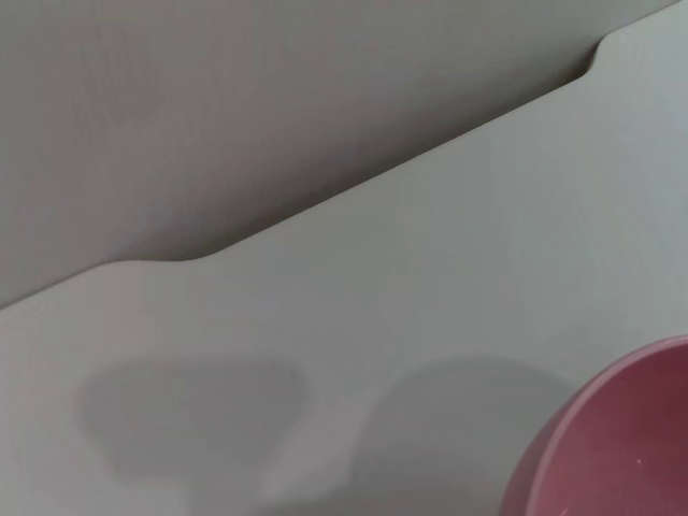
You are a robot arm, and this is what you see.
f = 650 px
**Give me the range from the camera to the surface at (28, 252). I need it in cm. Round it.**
32 cm.

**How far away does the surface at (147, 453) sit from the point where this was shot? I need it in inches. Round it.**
12 in.

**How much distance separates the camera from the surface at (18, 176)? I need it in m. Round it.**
0.28 m.

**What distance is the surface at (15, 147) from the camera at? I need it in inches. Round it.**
11 in.

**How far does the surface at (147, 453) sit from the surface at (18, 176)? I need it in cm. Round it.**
14 cm.

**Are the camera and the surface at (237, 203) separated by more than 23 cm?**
Yep.

